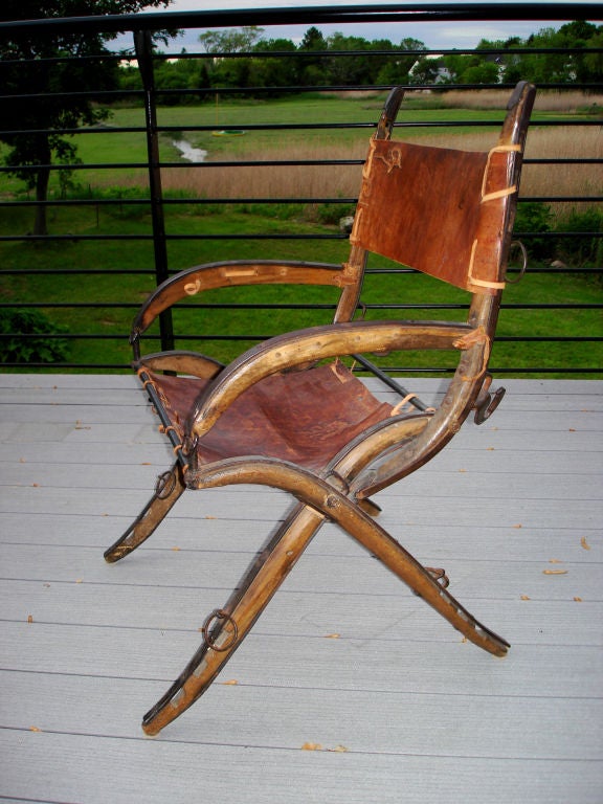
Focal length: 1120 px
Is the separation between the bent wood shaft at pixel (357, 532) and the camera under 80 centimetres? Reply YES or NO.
NO
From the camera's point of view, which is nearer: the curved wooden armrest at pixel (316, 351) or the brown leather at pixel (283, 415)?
the curved wooden armrest
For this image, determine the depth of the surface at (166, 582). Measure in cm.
200.6 centimetres
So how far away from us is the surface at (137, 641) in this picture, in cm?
185.9 centimetres
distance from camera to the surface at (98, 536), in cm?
213.9 centimetres
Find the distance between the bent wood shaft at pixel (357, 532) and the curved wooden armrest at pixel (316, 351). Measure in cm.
30.2 centimetres
